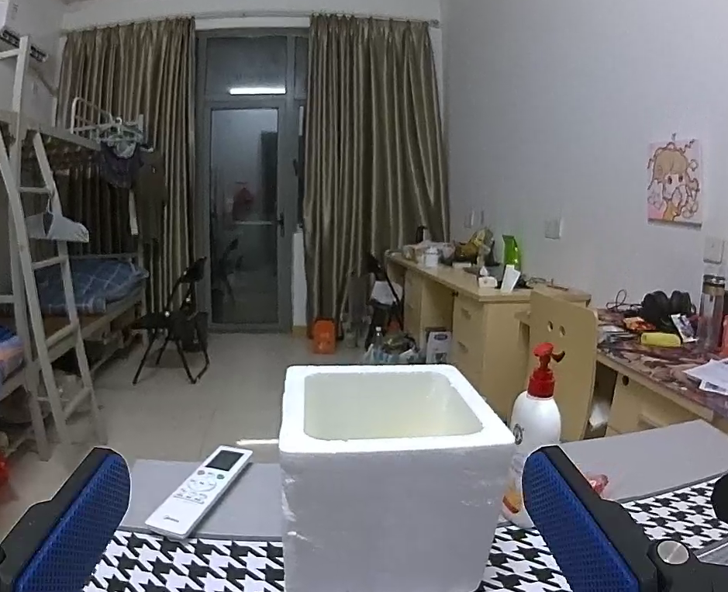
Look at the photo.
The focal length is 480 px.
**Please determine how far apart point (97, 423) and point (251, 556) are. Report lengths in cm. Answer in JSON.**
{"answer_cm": 193}

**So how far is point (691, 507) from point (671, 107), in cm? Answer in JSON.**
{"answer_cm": 155}

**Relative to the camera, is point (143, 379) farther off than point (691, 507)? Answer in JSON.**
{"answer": true}

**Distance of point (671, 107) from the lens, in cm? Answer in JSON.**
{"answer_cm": 141}

